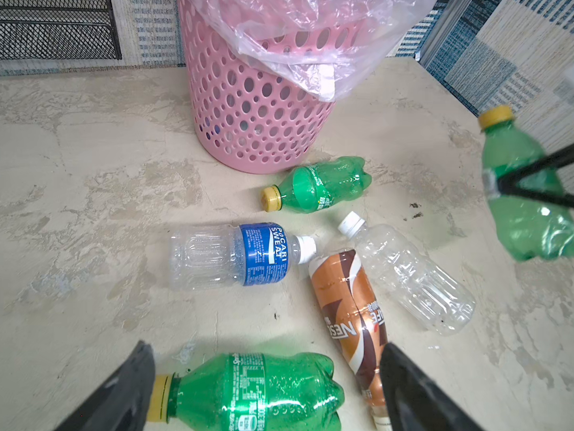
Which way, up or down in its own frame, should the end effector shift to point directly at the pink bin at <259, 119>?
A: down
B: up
B
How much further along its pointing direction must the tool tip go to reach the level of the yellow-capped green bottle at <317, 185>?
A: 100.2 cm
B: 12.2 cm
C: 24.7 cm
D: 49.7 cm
C
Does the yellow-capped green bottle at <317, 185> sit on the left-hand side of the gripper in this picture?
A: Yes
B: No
B
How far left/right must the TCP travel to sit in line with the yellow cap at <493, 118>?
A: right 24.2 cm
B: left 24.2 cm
A
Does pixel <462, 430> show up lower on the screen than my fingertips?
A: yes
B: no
A
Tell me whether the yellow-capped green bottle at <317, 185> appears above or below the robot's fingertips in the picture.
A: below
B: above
B
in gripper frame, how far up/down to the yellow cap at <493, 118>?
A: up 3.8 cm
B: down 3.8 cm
A
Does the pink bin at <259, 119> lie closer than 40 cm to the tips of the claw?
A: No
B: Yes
B
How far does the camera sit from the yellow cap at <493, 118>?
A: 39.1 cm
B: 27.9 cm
B
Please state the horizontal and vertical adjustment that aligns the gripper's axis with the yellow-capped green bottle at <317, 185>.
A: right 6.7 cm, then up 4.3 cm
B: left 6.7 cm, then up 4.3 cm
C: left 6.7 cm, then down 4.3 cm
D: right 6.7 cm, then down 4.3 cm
D
